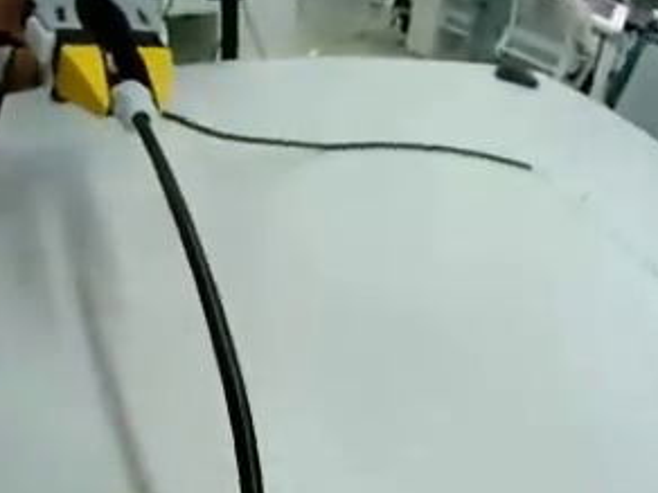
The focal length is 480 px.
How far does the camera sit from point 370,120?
1.889 ft

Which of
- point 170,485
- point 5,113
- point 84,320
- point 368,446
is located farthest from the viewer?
point 5,113

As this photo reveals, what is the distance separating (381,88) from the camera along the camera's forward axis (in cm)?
69.7

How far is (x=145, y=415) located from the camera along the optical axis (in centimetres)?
21.1

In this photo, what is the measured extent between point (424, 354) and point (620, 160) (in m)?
0.608

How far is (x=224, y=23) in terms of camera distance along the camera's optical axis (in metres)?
0.828

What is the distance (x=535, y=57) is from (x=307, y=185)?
291.3 centimetres

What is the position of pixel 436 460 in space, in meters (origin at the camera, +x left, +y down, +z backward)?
(-0.057, 0.104, -0.218)

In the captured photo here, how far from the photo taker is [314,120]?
549mm

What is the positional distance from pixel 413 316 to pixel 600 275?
0.209 m

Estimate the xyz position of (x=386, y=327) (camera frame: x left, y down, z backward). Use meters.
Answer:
(-0.036, 0.049, -0.289)

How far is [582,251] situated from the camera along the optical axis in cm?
40.9

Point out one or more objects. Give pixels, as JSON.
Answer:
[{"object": "cable", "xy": [210, 305]}]

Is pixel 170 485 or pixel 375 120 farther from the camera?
pixel 375 120

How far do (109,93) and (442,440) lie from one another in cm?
24.4

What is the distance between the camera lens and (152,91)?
0.745 ft

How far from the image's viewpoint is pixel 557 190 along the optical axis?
1.667 feet

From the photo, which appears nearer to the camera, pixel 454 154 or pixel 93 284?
pixel 93 284
